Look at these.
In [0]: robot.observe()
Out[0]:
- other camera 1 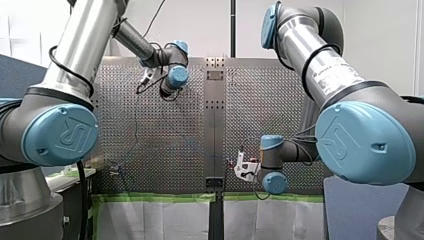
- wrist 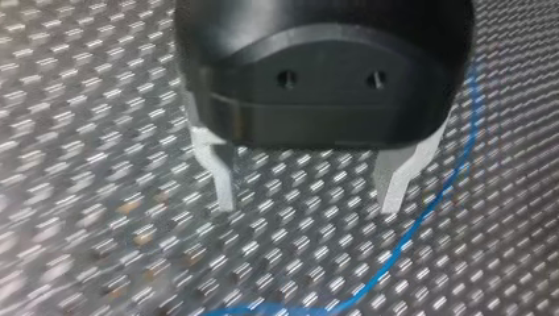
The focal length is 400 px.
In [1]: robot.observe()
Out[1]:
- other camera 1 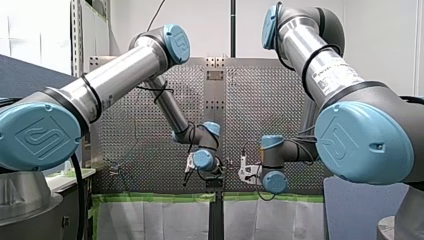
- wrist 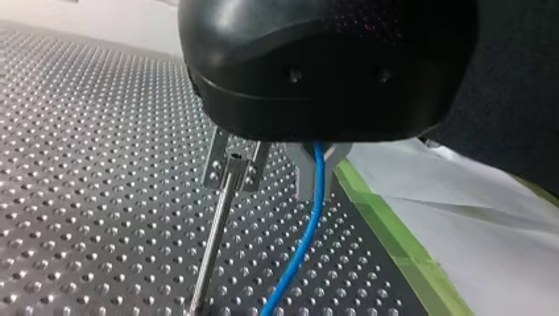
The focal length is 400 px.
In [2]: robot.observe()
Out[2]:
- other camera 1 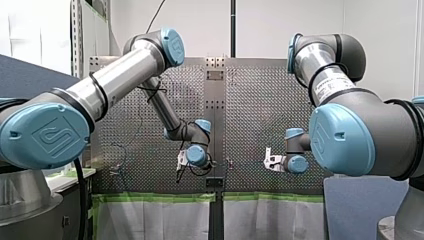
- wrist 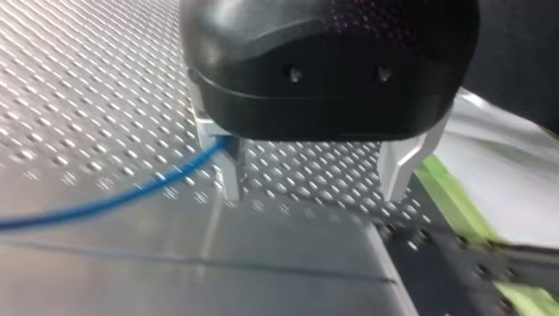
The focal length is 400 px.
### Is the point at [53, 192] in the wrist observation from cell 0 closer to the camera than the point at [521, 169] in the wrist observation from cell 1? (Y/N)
Y

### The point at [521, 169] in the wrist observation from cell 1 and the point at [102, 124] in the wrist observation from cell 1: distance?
28.6 inches

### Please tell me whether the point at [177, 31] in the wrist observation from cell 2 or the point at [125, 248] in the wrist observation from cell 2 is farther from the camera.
the point at [177, 31] in the wrist observation from cell 2

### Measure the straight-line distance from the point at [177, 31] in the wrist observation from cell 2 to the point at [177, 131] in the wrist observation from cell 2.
9.3 inches

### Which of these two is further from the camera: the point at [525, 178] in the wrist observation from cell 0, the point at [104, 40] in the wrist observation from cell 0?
the point at [525, 178] in the wrist observation from cell 0

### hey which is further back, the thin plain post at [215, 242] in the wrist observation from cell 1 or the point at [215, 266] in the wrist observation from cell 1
the point at [215, 266] in the wrist observation from cell 1

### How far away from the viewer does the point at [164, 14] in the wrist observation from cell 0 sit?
11.2 inches

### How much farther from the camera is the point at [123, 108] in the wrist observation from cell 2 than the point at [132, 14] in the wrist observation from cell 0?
2.0 inches

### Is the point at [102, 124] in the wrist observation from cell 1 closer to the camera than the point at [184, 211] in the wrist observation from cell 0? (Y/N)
N

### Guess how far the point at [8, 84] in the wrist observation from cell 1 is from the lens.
18.9 inches

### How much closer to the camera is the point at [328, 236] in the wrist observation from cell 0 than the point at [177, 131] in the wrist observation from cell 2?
3.1 inches

